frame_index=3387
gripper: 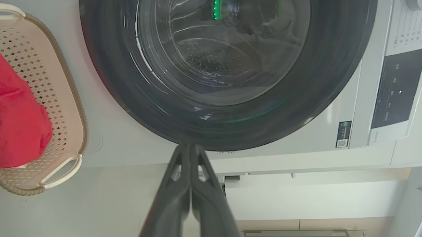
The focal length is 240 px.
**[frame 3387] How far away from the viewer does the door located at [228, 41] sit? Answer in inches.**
19.8 in

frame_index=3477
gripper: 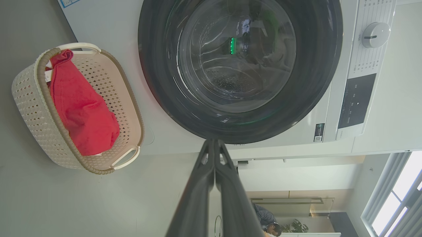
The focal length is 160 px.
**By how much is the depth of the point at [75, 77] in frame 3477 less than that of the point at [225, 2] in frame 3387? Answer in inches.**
4.5 in

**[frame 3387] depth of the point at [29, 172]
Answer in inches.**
15.3 in

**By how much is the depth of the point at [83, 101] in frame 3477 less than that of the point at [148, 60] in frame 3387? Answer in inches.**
3.7 in

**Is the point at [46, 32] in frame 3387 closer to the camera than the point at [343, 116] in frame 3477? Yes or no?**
Yes

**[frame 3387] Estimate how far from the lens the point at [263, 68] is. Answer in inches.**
19.3 in

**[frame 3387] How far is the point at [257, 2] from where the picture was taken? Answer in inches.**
18.3 in

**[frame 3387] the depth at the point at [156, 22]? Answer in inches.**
18.4 in

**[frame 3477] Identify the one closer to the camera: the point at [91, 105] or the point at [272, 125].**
The point at [91, 105]

